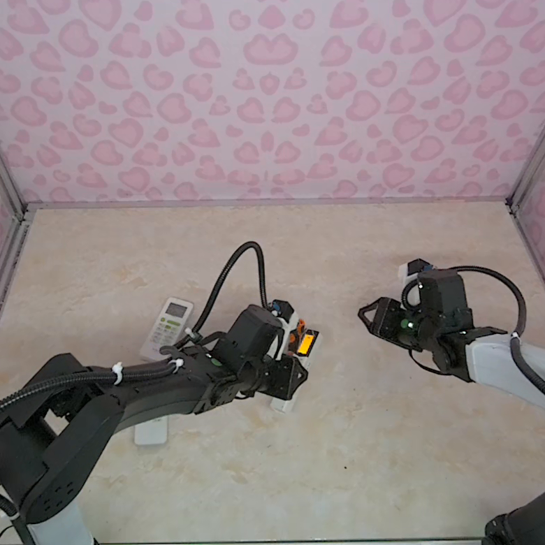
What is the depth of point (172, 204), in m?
1.25
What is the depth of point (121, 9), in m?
0.92
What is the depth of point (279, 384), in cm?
79.5
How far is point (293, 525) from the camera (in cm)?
79.8
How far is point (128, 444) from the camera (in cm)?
86.6
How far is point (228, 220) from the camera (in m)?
1.20
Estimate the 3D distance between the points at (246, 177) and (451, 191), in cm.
49.8
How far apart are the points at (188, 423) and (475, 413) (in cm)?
50.1
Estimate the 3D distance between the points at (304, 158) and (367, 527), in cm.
73.1
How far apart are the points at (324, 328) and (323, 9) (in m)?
0.59
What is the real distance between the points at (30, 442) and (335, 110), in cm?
85.4
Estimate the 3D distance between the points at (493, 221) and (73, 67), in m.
0.97
